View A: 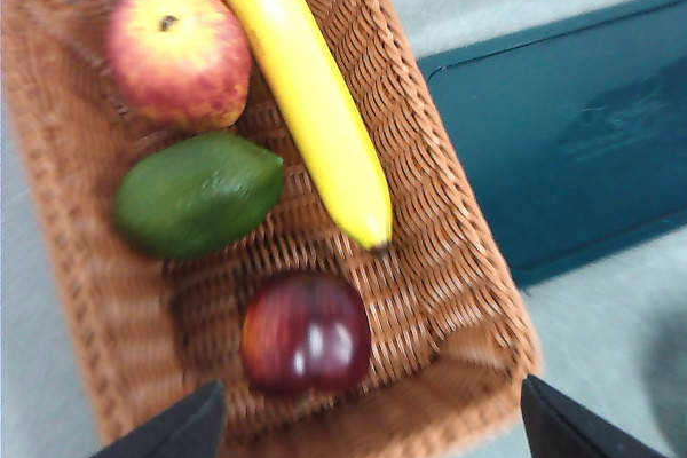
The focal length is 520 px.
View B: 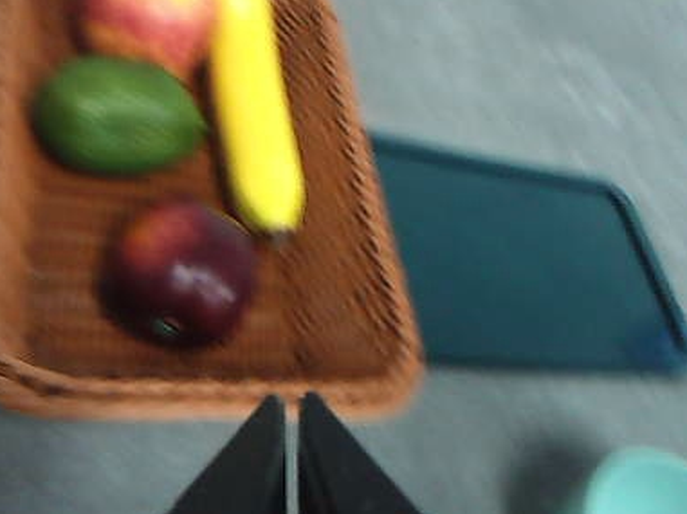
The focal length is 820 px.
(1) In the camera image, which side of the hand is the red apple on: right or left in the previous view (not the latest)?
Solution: left
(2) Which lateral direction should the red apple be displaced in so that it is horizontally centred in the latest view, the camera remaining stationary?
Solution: right
